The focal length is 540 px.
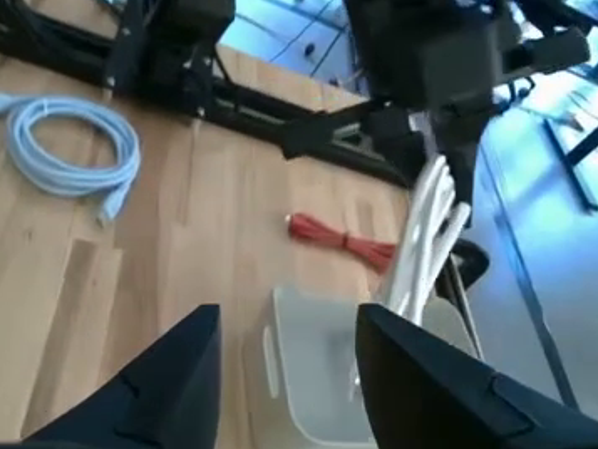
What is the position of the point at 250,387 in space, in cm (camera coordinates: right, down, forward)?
(-4.2, 13.6, 44.8)

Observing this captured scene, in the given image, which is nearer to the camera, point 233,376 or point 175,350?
point 175,350

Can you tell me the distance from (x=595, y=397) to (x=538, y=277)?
53.3 centimetres

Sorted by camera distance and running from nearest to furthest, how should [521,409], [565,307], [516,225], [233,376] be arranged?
[521,409], [233,376], [565,307], [516,225]

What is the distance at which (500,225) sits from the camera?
2.545m

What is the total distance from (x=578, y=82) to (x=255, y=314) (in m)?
4.145

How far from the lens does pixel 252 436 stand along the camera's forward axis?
431mm

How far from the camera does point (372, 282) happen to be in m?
0.614

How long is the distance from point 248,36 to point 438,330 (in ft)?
7.865

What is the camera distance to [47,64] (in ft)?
1.896

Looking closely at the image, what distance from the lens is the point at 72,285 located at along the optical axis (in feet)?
1.436

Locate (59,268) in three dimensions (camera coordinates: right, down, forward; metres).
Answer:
(-0.204, 0.038, 0.442)

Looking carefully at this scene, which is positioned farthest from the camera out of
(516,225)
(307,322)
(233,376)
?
(516,225)

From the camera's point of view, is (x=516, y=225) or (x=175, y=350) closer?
(x=175, y=350)

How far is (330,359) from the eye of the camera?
503 millimetres

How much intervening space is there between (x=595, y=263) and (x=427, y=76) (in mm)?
2788

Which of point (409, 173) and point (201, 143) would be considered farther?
point (201, 143)

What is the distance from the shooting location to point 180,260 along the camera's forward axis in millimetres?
506

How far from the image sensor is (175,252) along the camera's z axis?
1.672ft

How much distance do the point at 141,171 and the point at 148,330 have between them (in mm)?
185

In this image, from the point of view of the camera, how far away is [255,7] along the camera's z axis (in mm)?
2840

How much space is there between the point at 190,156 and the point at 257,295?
0.603 feet

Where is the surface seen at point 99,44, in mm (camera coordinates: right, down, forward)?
(-236, -213, 621)
